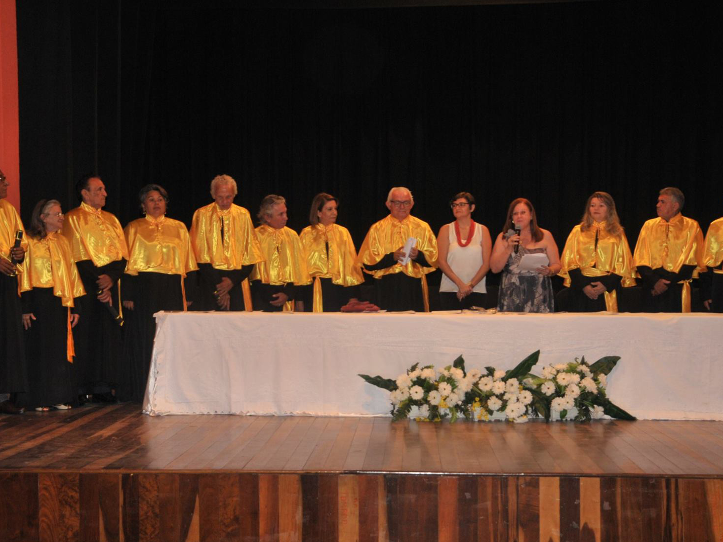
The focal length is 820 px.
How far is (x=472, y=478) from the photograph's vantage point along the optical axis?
10.9 ft

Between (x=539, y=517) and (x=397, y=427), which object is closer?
(x=539, y=517)

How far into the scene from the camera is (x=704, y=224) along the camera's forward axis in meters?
8.32

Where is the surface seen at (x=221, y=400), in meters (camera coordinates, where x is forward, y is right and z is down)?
(5.18, -0.87, 0.81)

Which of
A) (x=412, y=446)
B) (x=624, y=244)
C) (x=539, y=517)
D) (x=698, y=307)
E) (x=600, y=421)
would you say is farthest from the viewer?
(x=698, y=307)

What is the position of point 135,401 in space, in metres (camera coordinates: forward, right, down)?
(6.16, -1.69, 0.97)

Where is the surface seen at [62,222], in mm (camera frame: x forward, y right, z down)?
(6027, -2183, -356)

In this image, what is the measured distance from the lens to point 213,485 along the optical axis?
11.0ft

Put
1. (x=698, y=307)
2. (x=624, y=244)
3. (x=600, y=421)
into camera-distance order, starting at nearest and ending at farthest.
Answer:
(x=600, y=421) → (x=624, y=244) → (x=698, y=307)

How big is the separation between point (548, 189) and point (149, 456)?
5895mm

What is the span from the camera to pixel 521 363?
194 inches

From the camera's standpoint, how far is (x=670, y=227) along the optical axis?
6522mm

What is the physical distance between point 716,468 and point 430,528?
1237mm

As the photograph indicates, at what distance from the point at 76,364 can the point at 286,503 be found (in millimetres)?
3274

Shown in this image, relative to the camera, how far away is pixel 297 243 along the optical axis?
21.7 feet

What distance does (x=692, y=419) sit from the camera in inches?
193

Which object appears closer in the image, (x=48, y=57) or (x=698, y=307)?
(x=48, y=57)

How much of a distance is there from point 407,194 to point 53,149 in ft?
9.25

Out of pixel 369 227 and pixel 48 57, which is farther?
pixel 369 227

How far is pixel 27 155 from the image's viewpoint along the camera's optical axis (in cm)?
632

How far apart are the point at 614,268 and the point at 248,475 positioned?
384 cm

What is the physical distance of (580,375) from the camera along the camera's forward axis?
15.9 ft

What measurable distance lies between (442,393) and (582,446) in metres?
0.97
